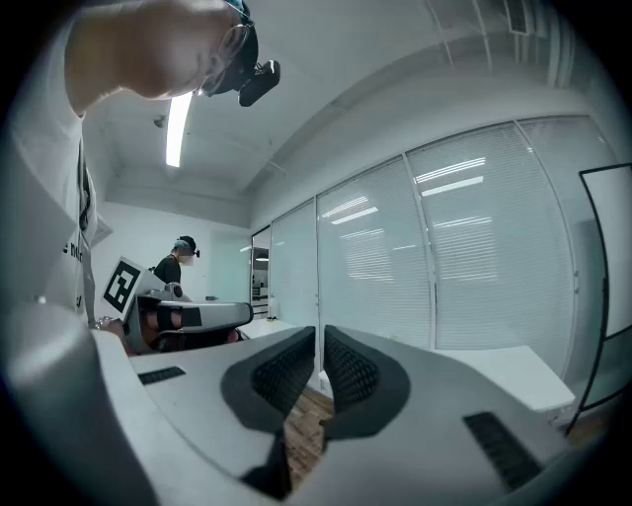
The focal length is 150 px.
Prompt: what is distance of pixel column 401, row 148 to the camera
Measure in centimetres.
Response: 108.5 centimetres.

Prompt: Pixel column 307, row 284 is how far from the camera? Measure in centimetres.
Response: 168.7 centimetres.

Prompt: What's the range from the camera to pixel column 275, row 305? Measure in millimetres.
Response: 2038 millimetres.

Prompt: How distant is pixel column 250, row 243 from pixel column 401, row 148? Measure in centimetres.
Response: 308.3 centimetres.

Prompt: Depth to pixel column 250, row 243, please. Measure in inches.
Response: 121.4 inches.

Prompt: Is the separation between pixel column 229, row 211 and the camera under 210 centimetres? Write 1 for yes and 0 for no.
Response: 0

